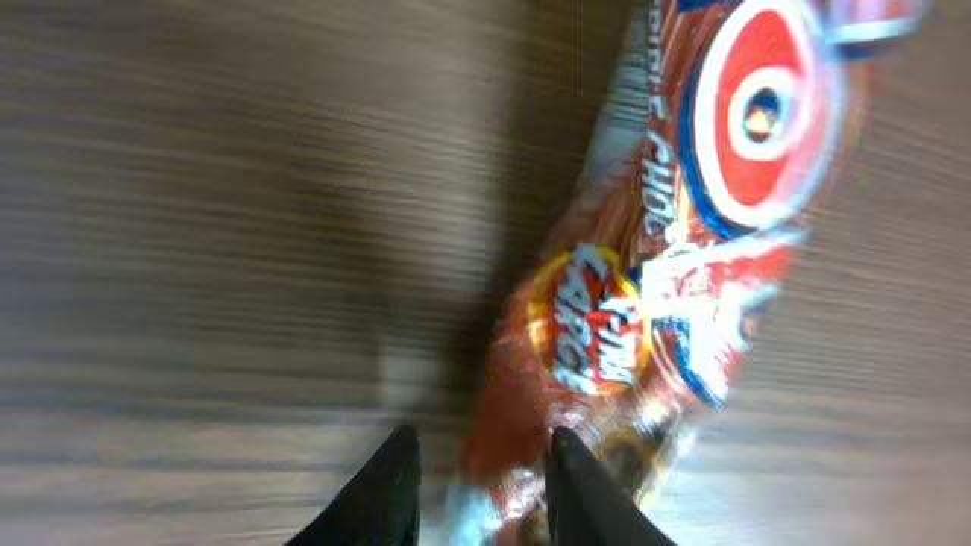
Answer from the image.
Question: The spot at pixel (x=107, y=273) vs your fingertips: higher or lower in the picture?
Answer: Higher

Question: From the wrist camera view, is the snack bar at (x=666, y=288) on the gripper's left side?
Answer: No

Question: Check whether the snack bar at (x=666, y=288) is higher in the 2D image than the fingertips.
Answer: Yes

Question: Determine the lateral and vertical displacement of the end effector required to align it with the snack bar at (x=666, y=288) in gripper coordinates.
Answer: 3.8 centimeters to the right, then 2.6 centimeters up

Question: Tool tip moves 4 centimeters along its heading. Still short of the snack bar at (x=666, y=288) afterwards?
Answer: No

